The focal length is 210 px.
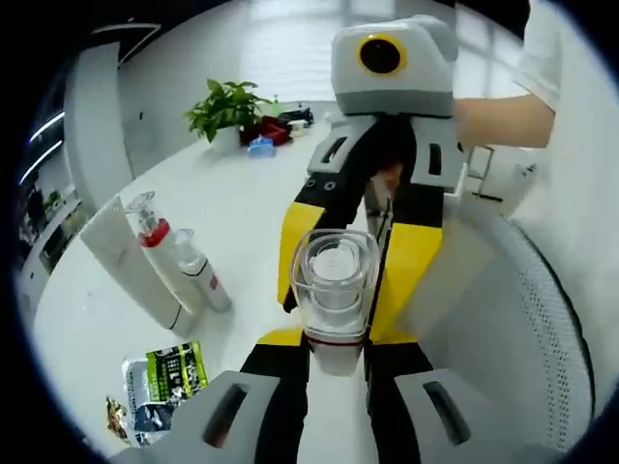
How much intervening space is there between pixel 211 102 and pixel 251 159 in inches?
14.44

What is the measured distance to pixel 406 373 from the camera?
0.06 m

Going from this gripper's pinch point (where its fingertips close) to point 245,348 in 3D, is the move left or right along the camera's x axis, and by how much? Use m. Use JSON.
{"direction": "left", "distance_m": 0.096}

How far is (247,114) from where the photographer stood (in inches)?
29.03

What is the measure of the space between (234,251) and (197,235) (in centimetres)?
11.4

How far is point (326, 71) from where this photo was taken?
1.56m

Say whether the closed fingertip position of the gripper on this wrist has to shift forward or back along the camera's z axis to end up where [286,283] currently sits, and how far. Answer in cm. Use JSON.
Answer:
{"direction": "back", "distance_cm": 3.4}

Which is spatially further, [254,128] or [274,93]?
[274,93]

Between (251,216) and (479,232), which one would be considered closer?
(479,232)

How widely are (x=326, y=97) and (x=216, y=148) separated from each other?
4.966 ft

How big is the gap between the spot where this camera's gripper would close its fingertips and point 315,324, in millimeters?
51

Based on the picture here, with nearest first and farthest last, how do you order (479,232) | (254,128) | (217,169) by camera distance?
1. (479,232)
2. (217,169)
3. (254,128)

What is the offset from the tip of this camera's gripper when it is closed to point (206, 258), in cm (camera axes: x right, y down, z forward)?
(-13.2, -2.8, 7.1)

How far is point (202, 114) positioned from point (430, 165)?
97.9cm

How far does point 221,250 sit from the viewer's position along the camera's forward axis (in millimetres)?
324

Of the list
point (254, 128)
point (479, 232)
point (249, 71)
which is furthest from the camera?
point (249, 71)

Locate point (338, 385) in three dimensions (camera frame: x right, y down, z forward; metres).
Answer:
(0.010, 0.154, 0.174)

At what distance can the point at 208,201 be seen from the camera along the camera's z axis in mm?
458

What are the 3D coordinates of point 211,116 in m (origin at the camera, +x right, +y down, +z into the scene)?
(-0.508, -0.524, 0.656)

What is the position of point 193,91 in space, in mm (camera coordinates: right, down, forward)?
(-1564, -1695, 1498)

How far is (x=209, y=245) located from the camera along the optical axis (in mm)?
334

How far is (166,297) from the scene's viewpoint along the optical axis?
0.17 metres

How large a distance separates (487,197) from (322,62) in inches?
100.84

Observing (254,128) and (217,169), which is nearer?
(217,169)

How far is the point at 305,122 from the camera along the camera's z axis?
1.01 metres

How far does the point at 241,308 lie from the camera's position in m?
0.24
